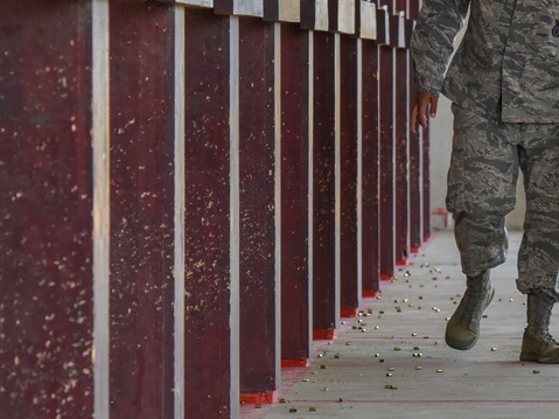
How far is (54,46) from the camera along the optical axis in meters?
6.44

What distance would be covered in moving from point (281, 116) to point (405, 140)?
9783 mm

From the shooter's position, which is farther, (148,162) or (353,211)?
(353,211)

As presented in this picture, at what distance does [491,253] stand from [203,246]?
13.0 feet

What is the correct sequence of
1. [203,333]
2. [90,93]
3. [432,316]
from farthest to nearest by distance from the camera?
[432,316] → [203,333] → [90,93]

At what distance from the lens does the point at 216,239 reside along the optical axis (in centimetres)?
946

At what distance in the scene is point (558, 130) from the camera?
12.9m

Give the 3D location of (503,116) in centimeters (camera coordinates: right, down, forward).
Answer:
(83, -35, 1289)

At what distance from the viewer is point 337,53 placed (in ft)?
48.7

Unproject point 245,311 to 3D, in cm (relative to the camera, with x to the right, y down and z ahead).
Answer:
(-11, 33, 1111)

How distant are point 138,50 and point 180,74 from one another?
132 millimetres

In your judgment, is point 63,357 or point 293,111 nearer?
point 63,357

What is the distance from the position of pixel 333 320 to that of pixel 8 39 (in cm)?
824

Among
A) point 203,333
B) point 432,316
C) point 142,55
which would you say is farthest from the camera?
point 432,316

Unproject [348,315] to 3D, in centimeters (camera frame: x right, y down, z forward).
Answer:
(33, 50, 1639)

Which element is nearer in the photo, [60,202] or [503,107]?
[60,202]

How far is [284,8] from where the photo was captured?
1131 cm

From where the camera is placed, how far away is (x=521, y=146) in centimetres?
1307

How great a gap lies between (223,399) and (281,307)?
11.0 ft

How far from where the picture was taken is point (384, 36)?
19227 mm

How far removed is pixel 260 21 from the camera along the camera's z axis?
1092cm

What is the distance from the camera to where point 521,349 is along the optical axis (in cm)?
1359

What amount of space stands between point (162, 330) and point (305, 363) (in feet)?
16.1
